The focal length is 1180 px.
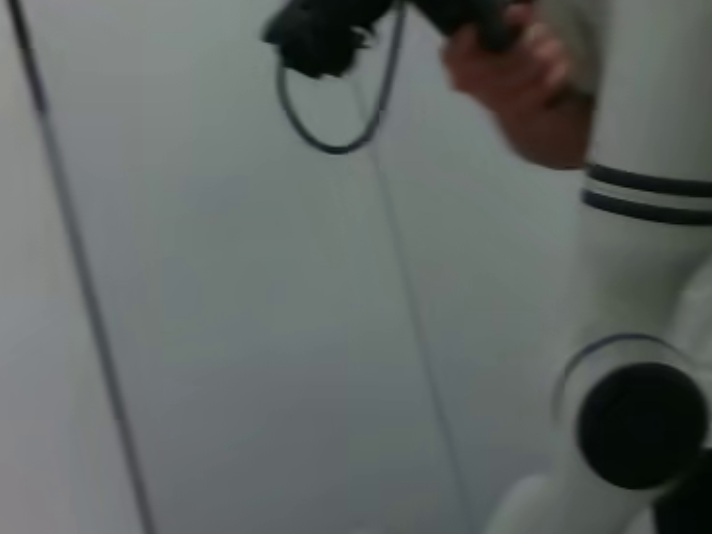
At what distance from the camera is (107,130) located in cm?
147.5

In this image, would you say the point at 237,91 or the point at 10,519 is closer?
the point at 10,519

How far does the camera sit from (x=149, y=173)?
1486mm

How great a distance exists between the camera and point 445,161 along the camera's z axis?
1.598m

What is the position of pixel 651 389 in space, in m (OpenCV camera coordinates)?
(0.147, 0.061, 0.597)

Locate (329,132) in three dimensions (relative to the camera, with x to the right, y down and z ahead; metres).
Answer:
(-0.035, -0.181, 1.577)

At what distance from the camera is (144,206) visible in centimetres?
147.9

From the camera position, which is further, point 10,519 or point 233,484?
point 233,484

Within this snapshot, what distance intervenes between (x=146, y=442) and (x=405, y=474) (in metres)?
0.340

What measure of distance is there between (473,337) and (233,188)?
372 millimetres

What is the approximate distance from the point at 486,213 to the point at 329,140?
23.1cm

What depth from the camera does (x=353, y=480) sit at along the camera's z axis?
59.94 inches

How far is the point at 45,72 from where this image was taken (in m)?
1.459

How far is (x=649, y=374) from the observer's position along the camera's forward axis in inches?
23.52

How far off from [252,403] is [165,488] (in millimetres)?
151

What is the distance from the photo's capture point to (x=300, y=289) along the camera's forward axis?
1.533 m

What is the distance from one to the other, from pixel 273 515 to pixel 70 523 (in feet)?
2.197

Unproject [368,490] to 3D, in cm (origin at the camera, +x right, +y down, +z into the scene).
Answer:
(1.6, 29.0, 152.6)

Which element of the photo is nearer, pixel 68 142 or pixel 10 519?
pixel 10 519

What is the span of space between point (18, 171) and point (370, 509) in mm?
812

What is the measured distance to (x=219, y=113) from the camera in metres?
1.525
